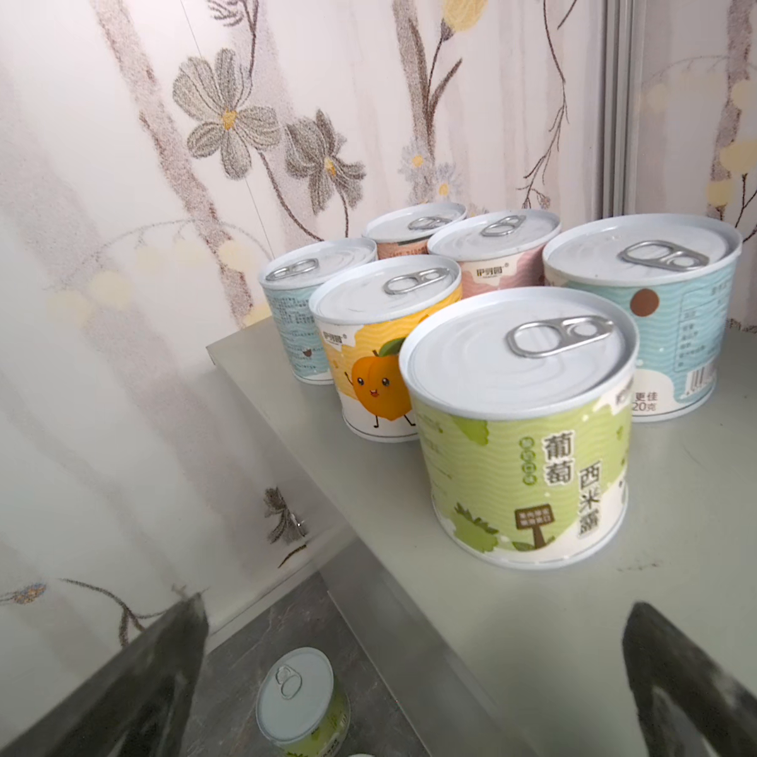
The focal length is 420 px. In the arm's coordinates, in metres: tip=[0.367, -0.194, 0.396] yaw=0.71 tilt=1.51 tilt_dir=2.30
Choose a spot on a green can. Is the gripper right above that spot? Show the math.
Green can: pixel (518, 433)
Going straight down, the gripper lands at: (438, 710)
Gap right in the picture ≈ 0.034 m
Gap up in the picture ≈ 0.034 m
Picture right, in the arm's axes = (cos(yaw), sin(yaw)) = (cos(0.71), sin(0.71)) = (0.758, 0.652)
Picture up, in the arm's axes = (-sin(yaw), cos(yaw)) = (-0.652, 0.758)
Move = gap right × picture right + gap up × picture up = 0.034 × (0.758, 0.652) + 0.034 × (-0.652, 0.758) = (0.004, 0.048) m
Target = tip + move = (0.367, -0.194) + (0.004, 0.048) = (0.371, -0.146) m
Distance to move = √(0.004² + 0.048²) = 0.048 m
Lined up (within 0.02 m)? 0.048 ≥ 0.02, so no
